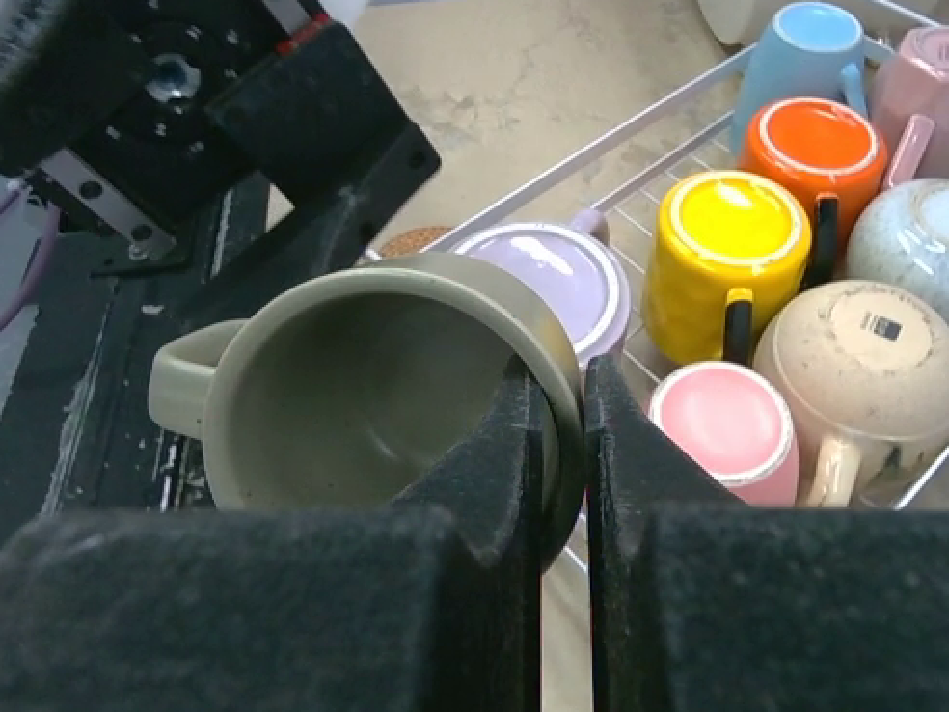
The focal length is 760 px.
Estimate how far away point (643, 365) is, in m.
0.496
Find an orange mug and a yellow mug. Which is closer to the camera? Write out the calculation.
Orange mug: pixel (818, 149), depth ≈ 44.0 cm
Yellow mug: pixel (733, 236), depth ≈ 39.5 cm
Depths: 39.5 < 44.0
Closer: yellow mug
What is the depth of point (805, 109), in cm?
46.3
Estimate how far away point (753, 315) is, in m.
0.391
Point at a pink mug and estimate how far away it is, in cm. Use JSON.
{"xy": [938, 93], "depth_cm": 44.7}
